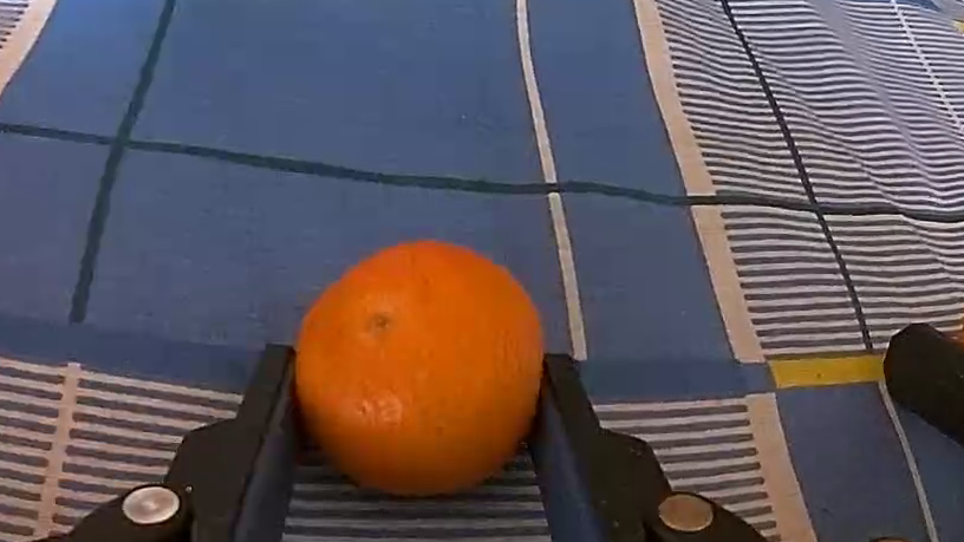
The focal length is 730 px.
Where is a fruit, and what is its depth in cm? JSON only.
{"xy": [419, 351], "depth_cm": 9.9}
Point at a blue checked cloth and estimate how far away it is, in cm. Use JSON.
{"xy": [92, 106], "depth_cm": 15.4}
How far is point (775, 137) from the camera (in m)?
0.184
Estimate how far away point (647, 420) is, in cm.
12.6
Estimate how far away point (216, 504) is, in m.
0.075
